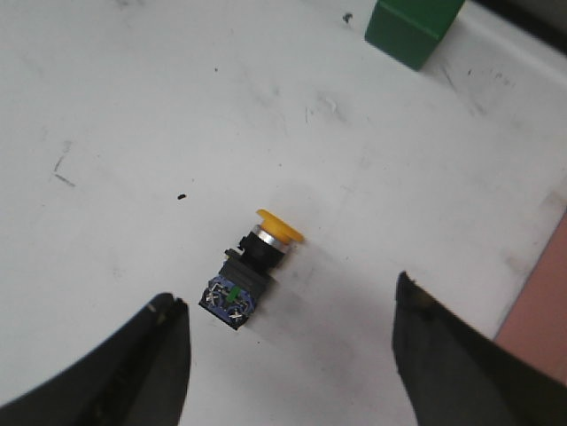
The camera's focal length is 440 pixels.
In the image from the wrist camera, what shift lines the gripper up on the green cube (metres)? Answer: right 0.079 m; up 0.076 m
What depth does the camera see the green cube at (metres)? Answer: 0.292 m
